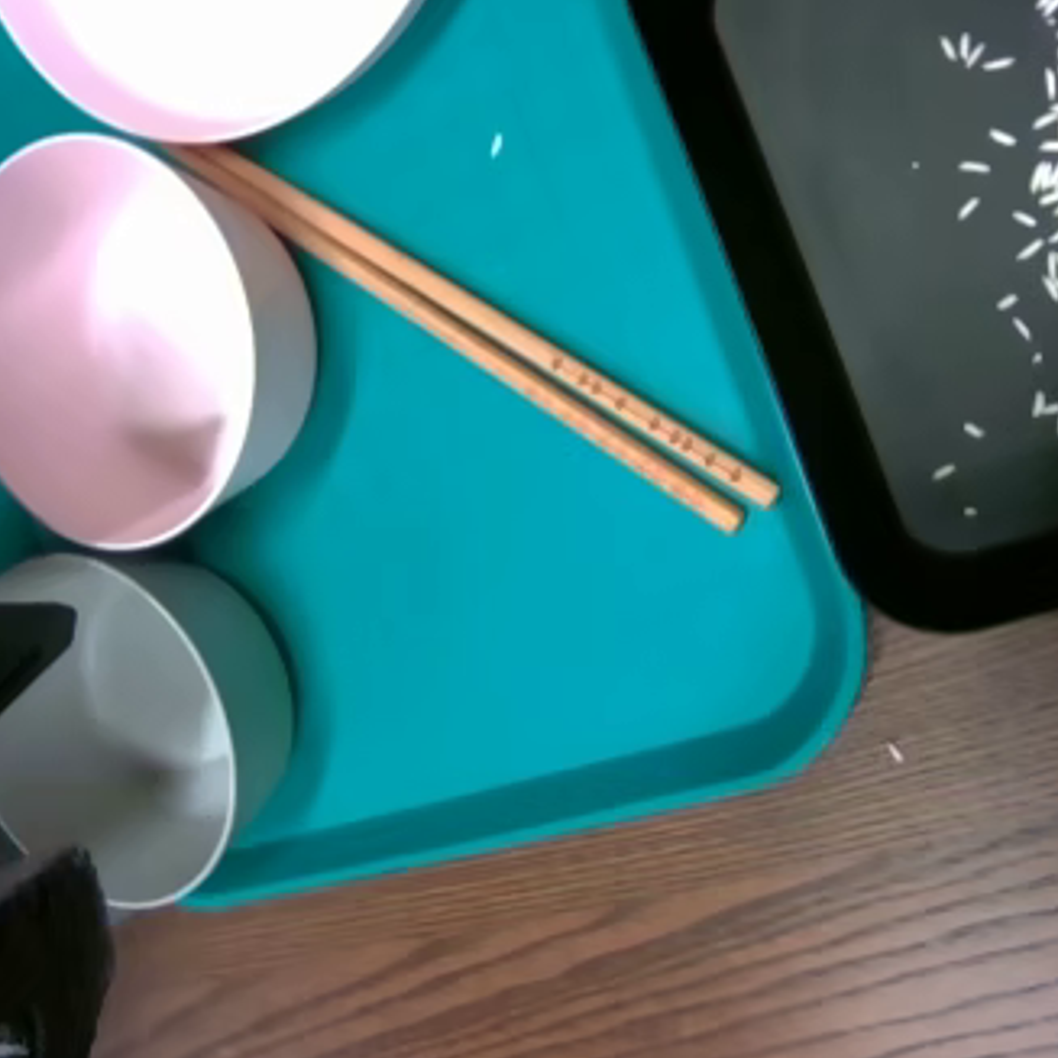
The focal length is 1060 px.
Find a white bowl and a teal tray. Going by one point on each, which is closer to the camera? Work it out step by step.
White bowl: pixel (131, 761), depth ~ 38.6 cm
Teal tray: pixel (574, 664), depth ~ 32.0 cm
Depths: 32.0 < 38.6
Closer: teal tray
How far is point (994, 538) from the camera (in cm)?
26.9
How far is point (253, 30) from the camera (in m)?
0.316
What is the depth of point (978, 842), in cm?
28.8
